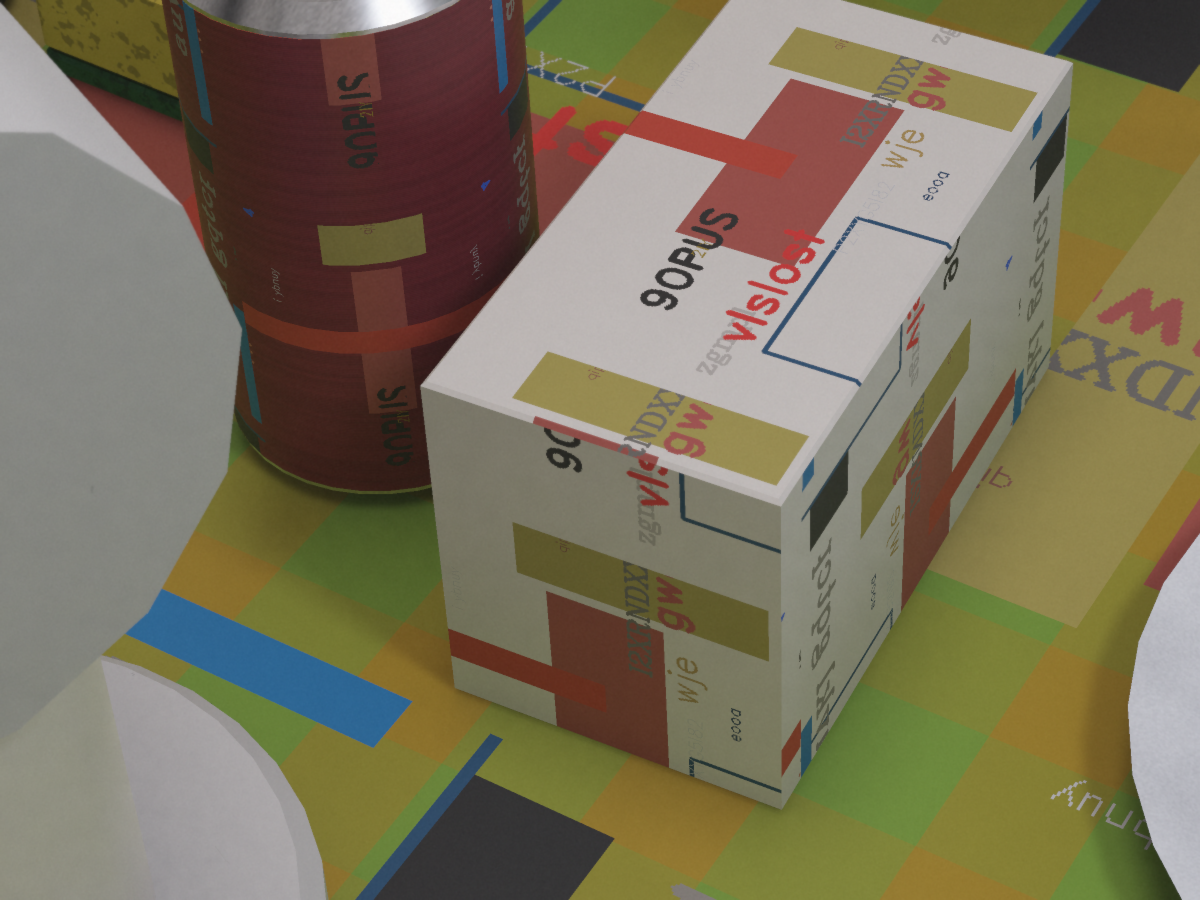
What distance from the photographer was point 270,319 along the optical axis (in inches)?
23.42

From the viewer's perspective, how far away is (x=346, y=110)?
1.813 ft

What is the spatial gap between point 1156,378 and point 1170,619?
85mm

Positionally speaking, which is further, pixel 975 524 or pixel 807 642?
pixel 975 524

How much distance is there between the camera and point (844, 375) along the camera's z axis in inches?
20.81

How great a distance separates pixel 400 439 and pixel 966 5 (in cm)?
20.5

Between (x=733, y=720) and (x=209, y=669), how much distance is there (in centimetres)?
10.7

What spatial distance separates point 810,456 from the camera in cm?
51.6

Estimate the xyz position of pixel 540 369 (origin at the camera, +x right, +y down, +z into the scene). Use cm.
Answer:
(-1.0, -1.4, 53.3)

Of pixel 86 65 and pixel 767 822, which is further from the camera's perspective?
pixel 86 65

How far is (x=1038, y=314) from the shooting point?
2.043 feet

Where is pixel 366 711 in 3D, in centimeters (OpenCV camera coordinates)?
(-4.4, 4.9, 58.5)

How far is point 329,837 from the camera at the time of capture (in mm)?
564

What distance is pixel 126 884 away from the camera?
49.1 centimetres

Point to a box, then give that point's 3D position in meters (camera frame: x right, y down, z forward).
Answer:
(749, 385), at (0.025, -0.011, 0.528)

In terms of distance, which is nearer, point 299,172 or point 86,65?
point 299,172

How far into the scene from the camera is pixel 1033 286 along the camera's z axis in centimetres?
61.2

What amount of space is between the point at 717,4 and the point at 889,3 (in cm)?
4.1
